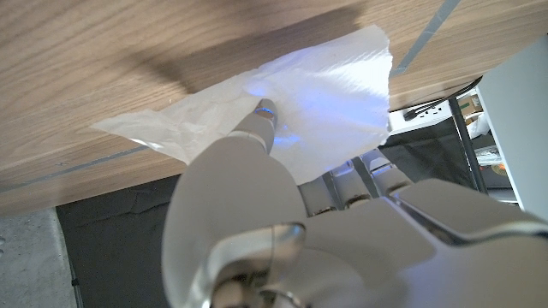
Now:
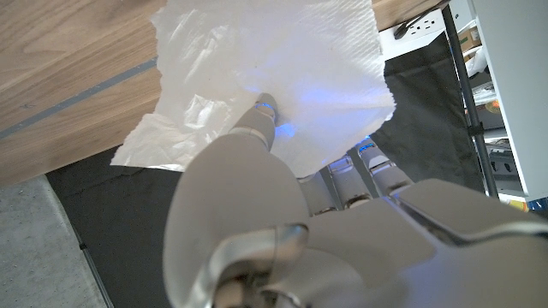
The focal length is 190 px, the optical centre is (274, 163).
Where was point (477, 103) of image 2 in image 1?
[482, 163]
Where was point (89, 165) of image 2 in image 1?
[99, 199]
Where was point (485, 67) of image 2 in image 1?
[488, 130]
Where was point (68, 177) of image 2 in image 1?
[77, 211]
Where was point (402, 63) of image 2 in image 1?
[411, 136]
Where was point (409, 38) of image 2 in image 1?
[418, 120]
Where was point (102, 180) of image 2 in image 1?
[108, 215]
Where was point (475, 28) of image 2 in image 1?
[476, 96]
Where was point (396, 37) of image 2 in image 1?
[406, 119]
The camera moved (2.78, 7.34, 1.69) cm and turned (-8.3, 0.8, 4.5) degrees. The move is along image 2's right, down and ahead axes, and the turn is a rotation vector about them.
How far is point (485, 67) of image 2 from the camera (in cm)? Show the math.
Match in image 1: (488, 130)
Lens distortion: small, but non-square pixels can throw off triangulation
Estimated depth ~ 120.6 cm
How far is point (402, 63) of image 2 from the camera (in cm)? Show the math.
Match in image 1: (411, 136)
Lens distortion: small, but non-square pixels can throw off triangulation
Estimated depth ~ 56.8 cm
